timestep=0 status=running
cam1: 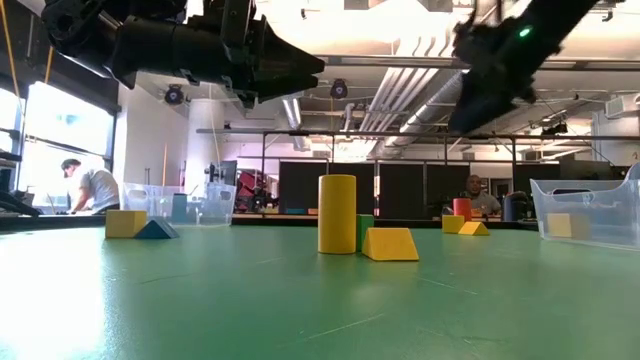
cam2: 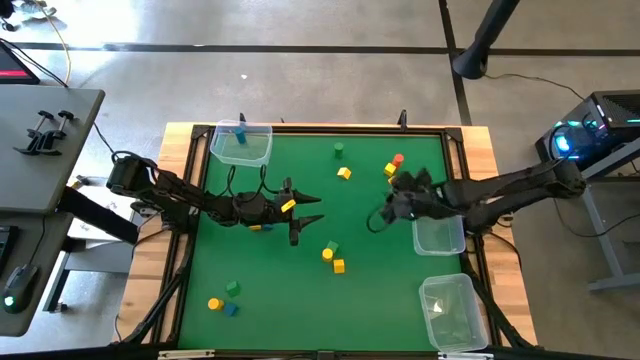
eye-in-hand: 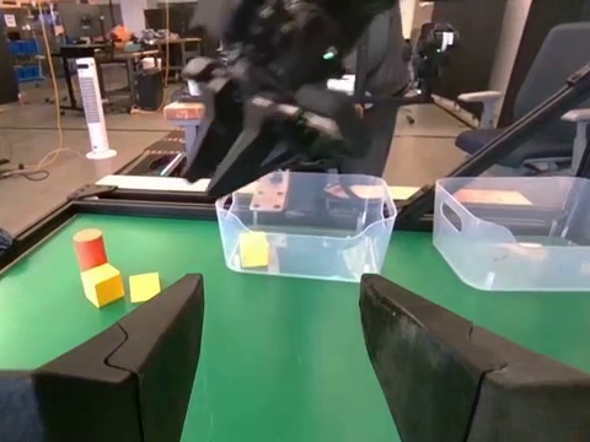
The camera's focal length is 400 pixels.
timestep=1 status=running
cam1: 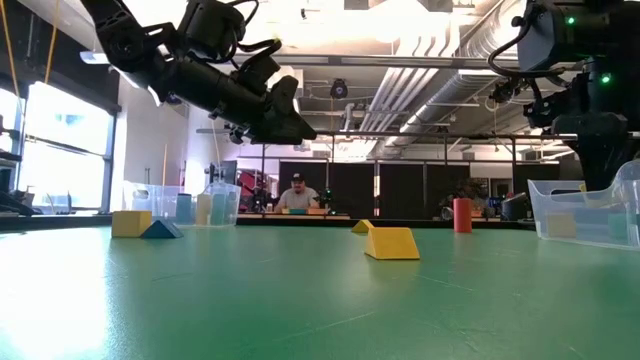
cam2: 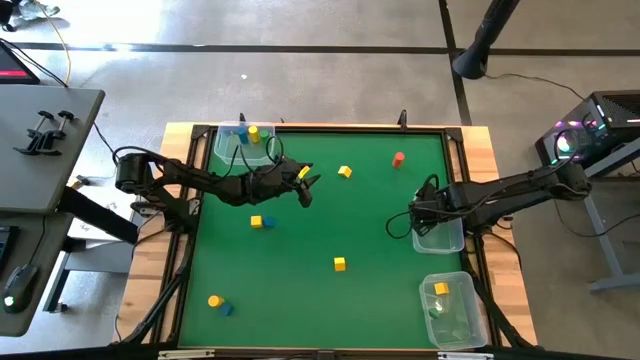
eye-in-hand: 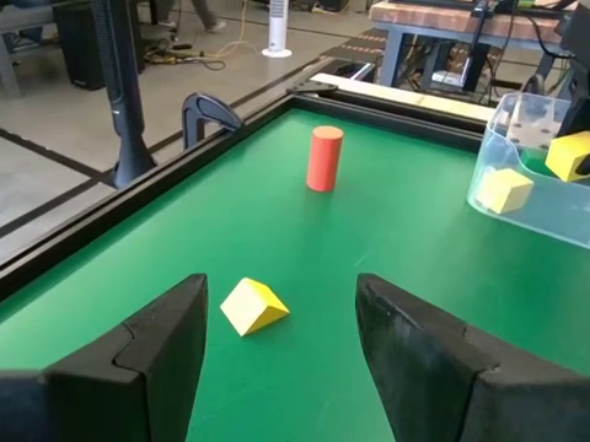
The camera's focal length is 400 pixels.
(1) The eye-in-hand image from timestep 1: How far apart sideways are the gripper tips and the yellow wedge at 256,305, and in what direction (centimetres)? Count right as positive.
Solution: -0.6
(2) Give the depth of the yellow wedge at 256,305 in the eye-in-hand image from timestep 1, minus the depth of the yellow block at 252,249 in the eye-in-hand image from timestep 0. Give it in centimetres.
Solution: -17.5
